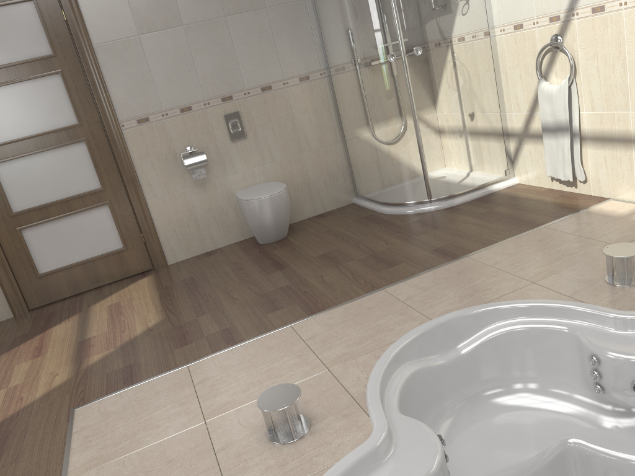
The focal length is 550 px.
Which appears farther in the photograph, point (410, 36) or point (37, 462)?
point (410, 36)

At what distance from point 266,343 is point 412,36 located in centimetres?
215

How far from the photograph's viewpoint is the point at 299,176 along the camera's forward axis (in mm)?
4256

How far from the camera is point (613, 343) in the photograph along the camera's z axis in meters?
1.95

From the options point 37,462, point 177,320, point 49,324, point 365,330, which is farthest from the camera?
point 49,324

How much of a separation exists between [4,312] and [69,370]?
1.36 m

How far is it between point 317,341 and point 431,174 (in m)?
1.77

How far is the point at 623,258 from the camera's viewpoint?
7.17 ft

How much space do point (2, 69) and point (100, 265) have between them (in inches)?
55.1

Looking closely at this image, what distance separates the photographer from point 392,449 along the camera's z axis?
1.70 metres

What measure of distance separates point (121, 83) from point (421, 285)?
2441mm

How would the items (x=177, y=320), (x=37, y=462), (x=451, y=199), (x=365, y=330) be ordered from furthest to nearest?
1. (x=451, y=199)
2. (x=177, y=320)
3. (x=365, y=330)
4. (x=37, y=462)

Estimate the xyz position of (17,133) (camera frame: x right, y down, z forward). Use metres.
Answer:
(-1.94, -0.68, 3.57)

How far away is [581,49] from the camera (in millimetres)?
3024

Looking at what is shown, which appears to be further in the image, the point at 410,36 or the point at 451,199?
the point at 451,199

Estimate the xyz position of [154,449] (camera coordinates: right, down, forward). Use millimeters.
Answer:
(-572, 741, 1924)

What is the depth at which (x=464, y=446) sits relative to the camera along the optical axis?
213 centimetres

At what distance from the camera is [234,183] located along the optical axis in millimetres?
4094

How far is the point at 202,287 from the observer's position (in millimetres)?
3397

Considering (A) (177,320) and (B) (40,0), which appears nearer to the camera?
(A) (177,320)

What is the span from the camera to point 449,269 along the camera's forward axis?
2772 mm

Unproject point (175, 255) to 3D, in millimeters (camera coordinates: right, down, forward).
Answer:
(-1044, 126, 4050)

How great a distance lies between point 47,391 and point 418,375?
1710mm
